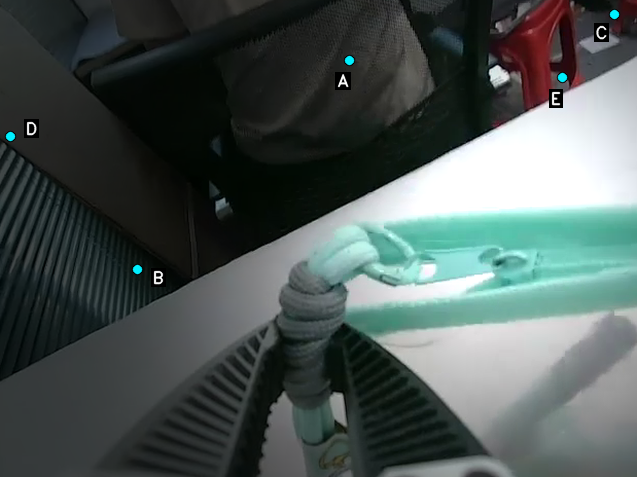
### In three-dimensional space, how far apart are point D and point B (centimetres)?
37.0

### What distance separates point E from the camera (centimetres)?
146.5

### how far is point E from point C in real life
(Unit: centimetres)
61.3

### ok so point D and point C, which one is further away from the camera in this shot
point C

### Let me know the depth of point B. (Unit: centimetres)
108.4

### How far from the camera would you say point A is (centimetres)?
60.1

